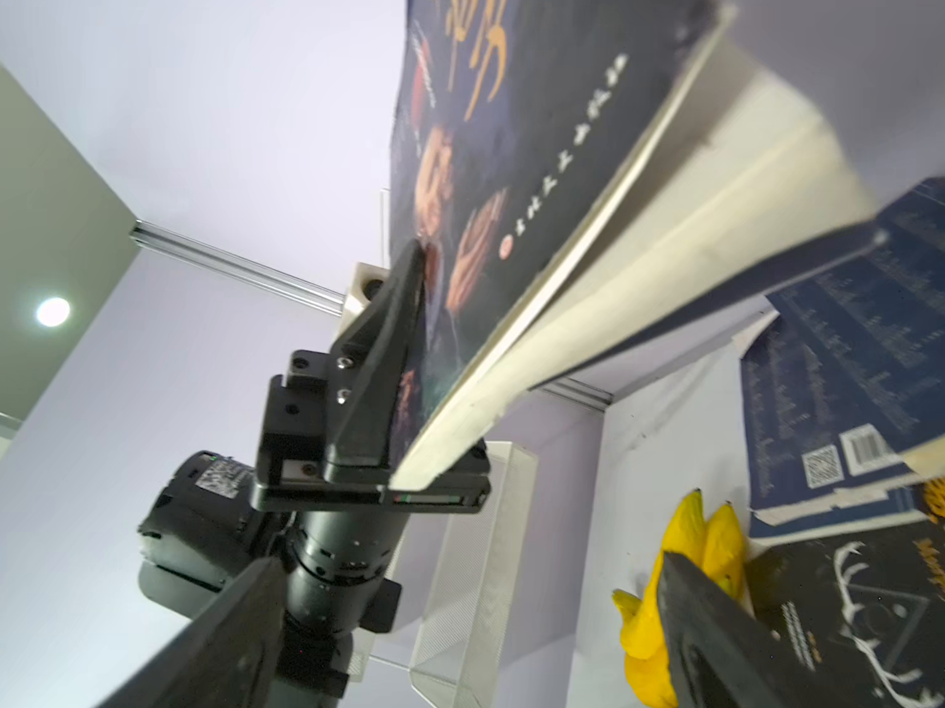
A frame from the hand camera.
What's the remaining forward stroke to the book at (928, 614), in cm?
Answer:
8.4 cm
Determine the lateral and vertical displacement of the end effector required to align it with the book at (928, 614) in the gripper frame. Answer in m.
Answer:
0.264 m to the right, 0.154 m down
